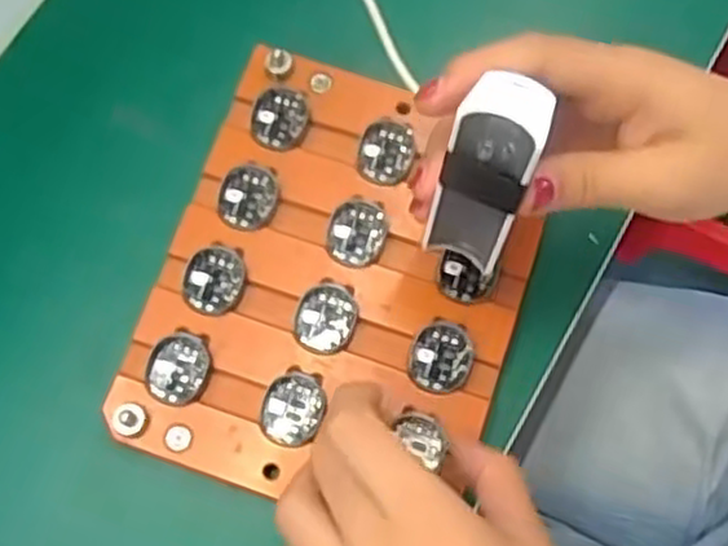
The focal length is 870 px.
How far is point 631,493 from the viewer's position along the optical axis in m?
0.479

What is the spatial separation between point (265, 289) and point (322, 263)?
0.088ft

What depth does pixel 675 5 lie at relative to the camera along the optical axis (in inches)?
22.98

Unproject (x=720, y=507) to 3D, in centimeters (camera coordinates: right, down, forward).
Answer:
(18.6, 12.3, 45.9)

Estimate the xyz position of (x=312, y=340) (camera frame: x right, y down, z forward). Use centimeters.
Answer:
(-2.2, 2.8, 36.1)

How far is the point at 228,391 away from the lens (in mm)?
356

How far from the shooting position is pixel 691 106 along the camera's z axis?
28.8 centimetres

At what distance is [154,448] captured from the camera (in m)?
0.346

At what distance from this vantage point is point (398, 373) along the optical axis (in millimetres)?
359

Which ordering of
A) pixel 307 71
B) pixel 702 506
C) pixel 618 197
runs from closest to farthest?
pixel 618 197 → pixel 307 71 → pixel 702 506

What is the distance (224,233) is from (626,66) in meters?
0.177

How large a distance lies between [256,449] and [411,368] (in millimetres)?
71

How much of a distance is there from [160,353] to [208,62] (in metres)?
0.155

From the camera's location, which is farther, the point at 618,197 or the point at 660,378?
the point at 660,378

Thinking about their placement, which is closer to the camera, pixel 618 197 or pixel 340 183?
pixel 618 197

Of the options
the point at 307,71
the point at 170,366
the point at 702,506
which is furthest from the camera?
the point at 702,506

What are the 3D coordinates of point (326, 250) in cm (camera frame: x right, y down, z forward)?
(-1.6, -1.0, 37.2)

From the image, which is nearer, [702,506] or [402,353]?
[402,353]

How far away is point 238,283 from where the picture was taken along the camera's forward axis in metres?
0.367

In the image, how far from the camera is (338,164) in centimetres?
38.6

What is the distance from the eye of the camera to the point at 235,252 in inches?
14.55

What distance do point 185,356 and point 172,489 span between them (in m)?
0.059

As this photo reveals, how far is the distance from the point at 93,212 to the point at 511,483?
0.217m
